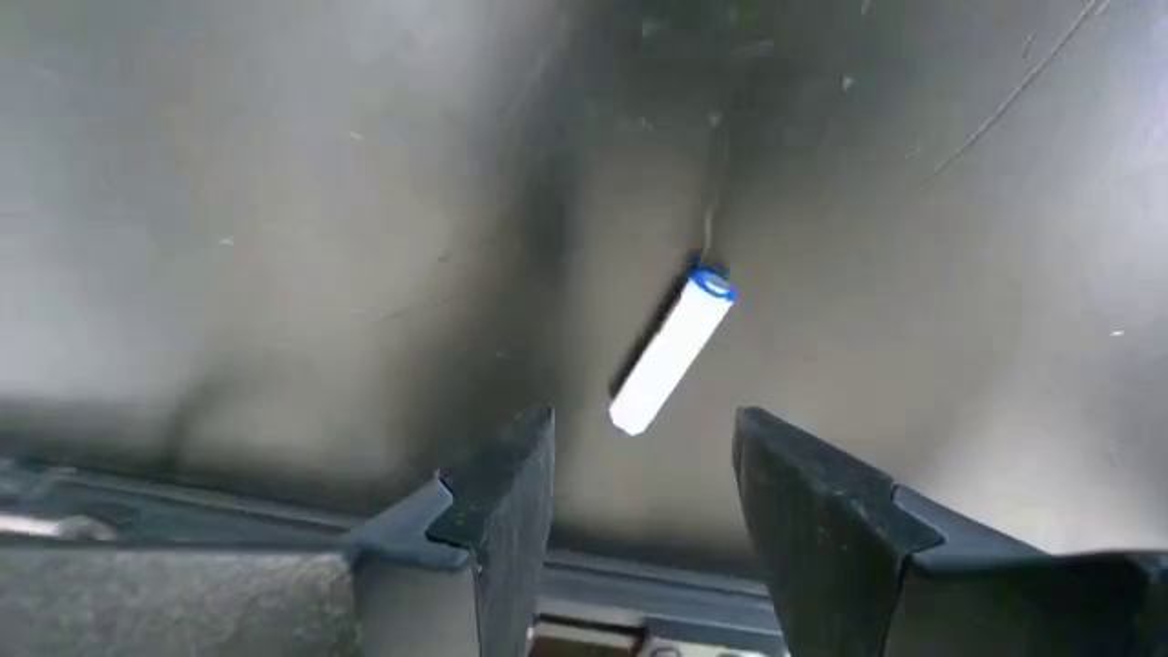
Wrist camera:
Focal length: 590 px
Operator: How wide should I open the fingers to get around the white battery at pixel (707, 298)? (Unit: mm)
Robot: 12
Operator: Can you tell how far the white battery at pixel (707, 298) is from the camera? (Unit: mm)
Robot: 136
